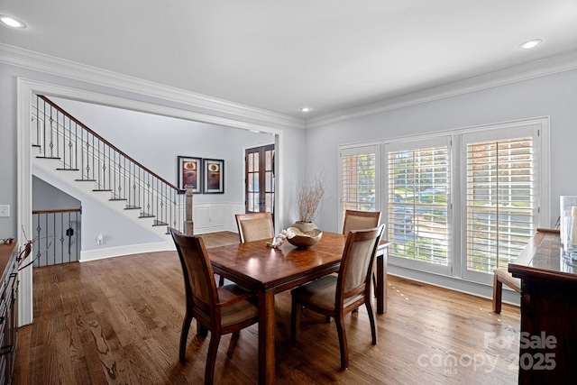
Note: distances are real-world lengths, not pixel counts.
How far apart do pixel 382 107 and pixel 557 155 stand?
1965mm

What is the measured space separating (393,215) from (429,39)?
2.19m

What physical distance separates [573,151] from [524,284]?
95.8 inches

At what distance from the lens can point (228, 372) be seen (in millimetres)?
1859

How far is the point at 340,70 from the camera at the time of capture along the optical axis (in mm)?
2893

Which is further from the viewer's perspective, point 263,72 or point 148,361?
point 263,72

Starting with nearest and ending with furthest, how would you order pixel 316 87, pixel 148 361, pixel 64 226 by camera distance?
pixel 148 361 < pixel 316 87 < pixel 64 226

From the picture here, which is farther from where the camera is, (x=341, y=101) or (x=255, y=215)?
(x=341, y=101)

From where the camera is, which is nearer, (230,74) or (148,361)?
(148,361)

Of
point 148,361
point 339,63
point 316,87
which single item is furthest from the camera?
point 316,87

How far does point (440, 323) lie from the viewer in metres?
2.50

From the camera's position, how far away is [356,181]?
4.21m

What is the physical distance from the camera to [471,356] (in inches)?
79.3

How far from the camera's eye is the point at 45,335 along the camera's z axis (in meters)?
2.31

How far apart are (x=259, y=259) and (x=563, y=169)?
9.71ft

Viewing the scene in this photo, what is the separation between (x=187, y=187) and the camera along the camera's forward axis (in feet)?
18.1

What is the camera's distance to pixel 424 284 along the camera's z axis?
11.4ft

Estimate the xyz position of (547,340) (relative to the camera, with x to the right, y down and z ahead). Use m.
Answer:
(0.93, 0.53, 0.98)

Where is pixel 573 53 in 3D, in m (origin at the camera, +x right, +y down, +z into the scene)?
(2.60, -1.27, 2.48)

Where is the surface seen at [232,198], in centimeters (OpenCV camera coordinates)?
(-160, 18, 771)

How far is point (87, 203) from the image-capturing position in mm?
4703

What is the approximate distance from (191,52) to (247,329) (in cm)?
257

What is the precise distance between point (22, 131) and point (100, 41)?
1.12 meters
